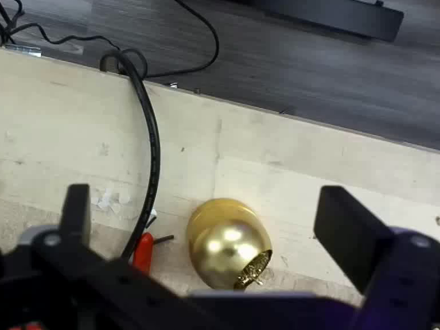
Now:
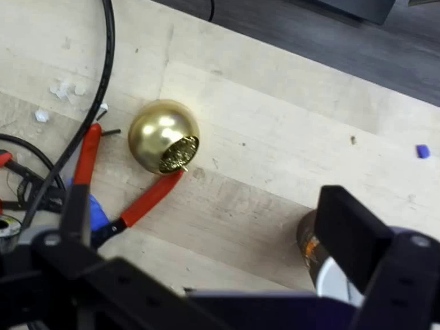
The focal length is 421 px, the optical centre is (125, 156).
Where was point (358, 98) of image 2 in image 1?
[439, 175]
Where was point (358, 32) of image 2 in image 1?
[368, 50]
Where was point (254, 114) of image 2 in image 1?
hidden
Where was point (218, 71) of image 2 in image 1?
[276, 162]
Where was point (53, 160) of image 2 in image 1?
hidden
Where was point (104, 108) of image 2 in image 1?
[153, 214]
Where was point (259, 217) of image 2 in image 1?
hidden
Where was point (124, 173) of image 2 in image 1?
[182, 281]
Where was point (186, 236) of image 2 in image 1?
out of view
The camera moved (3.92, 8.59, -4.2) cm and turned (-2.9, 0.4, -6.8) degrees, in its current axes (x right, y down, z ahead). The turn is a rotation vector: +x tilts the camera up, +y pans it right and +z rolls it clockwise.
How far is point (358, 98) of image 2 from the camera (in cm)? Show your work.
In image 1: (439, 175)
Lens distortion: small
Without the rotation = (439, 175) rotated by (2.9, -0.4, 6.8) degrees = (430, 190)
Shift in y = 190 - 98 = 92 px
Pixels from centre = 190 - 156 = 34 px
Depth = (focal length * move down - pixels from centre * move ahead) / shift = (421 * 8.59 - 34 * (-4.2)) / 92 = (3616.39 - (-142.8)) / 92 = 3759.19 / 92 = 40.9 cm
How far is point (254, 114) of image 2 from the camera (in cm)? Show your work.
In image 1: hidden, so can't triangulate
Depth ≈ 41.9 cm
